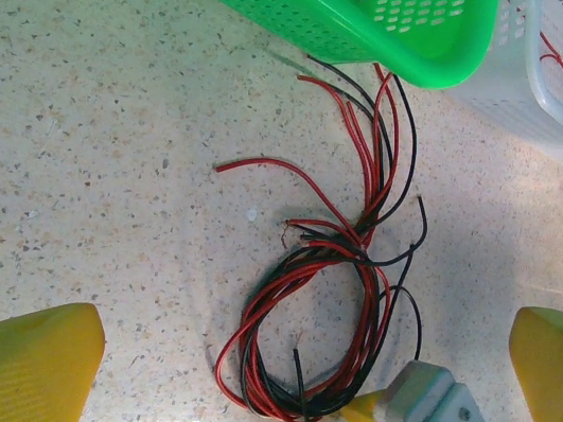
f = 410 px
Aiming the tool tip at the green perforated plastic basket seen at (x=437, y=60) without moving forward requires 7.4 centimetres right and 2.5 centimetres up.
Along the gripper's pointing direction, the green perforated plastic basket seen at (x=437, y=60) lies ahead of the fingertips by 17.2 centimetres.
